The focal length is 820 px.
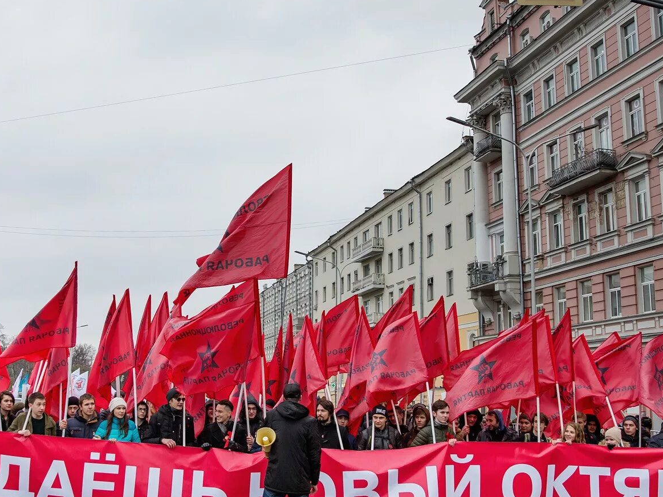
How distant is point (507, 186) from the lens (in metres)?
38.9

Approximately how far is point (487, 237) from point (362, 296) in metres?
23.5

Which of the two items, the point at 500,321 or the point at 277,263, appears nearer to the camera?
the point at 277,263

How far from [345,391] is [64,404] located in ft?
14.9

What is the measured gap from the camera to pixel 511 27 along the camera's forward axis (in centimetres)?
3992

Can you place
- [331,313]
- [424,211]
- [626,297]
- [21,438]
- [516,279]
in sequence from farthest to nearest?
1. [424,211]
2. [516,279]
3. [626,297]
4. [331,313]
5. [21,438]

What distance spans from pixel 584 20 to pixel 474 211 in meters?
12.0

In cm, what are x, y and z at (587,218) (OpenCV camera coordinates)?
(1026, -121, 3444)

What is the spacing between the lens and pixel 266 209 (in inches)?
386

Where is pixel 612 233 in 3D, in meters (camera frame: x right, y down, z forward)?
(10.62, -0.53, 32.54)

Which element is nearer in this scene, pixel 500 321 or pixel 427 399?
pixel 427 399

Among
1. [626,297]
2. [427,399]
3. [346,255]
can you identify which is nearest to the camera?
[427,399]

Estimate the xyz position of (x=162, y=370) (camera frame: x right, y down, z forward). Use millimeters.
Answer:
(-2081, 1502, 9980)

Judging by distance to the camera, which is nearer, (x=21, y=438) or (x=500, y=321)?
(x=21, y=438)

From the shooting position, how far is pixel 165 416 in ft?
31.7

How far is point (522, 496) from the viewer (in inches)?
369

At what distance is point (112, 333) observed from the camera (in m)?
12.2

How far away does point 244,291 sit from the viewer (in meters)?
9.95

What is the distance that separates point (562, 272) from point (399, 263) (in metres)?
22.2

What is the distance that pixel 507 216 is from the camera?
39067 millimetres

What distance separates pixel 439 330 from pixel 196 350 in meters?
5.40

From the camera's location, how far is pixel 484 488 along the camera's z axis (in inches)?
367

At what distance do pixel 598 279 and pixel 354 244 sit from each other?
116 ft
